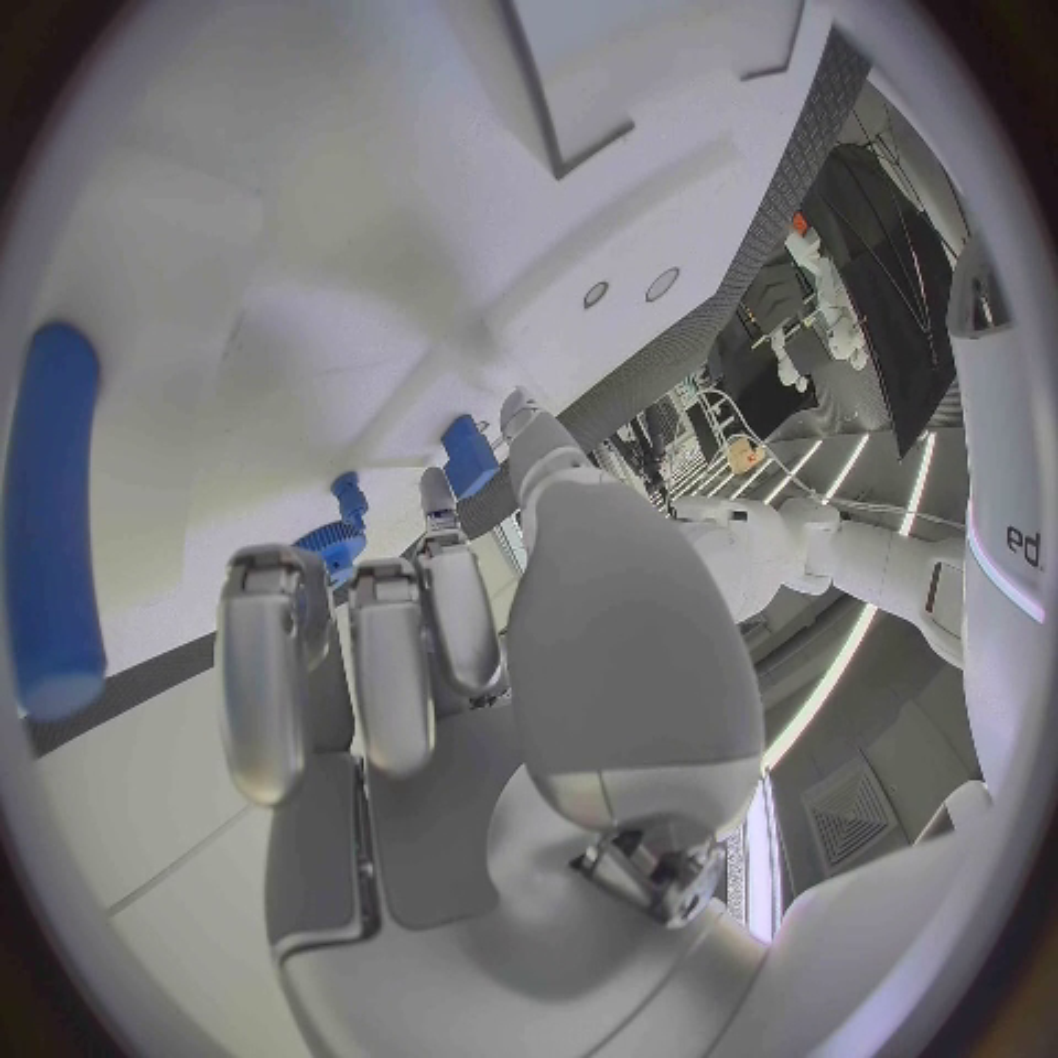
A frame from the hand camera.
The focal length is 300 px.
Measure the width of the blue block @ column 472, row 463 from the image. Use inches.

0.9 inches.

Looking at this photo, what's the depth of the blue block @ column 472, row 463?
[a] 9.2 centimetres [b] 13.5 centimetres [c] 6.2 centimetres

[b]

